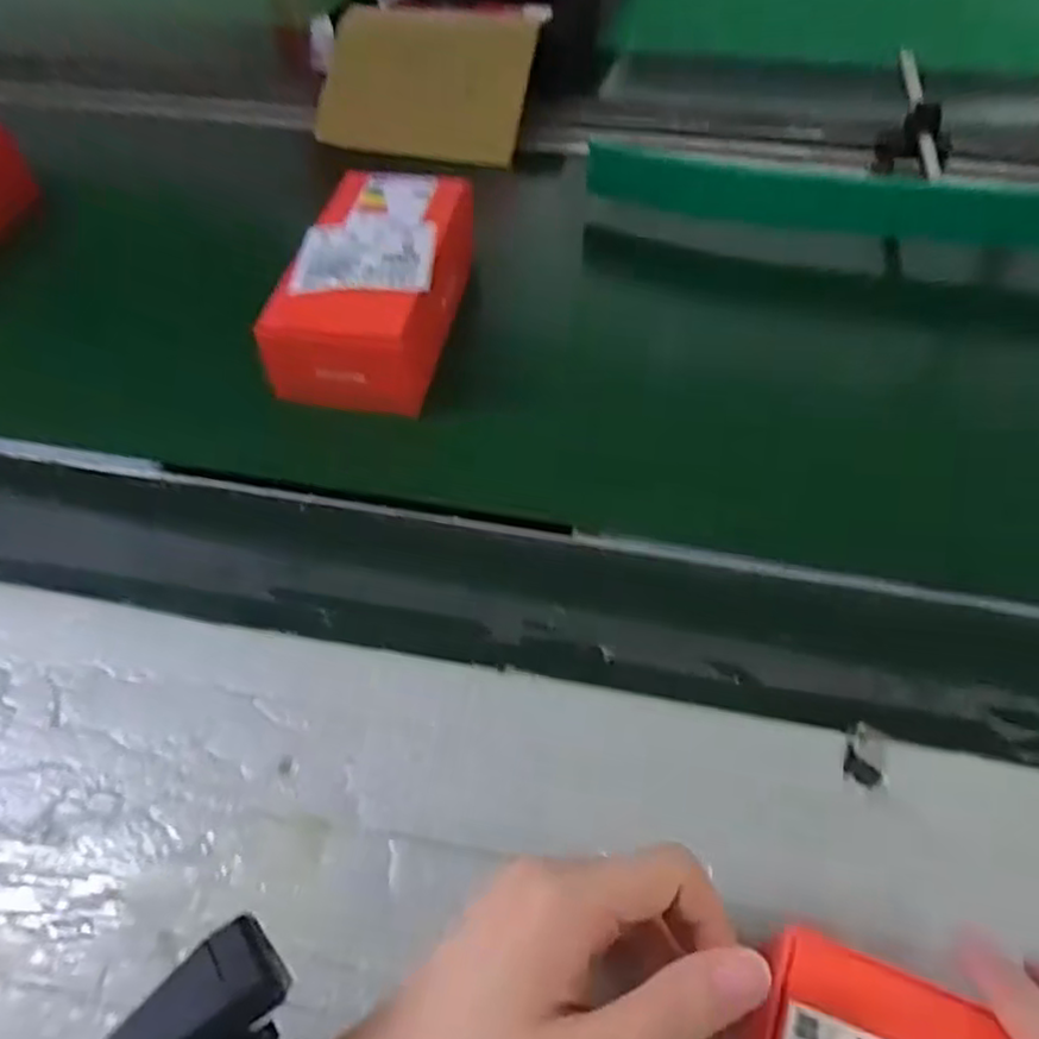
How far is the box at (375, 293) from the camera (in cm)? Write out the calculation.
Edges: (363, 171), (363, 413)
Physical span ≈ 15.9 cm
Span in the image = 413 − 171 = 242 px
Focal length ≈ 790 px
Distance = focal length × physical span ÷ span in the image = 790 × 15.9 ÷ 242 = 51.9 cm
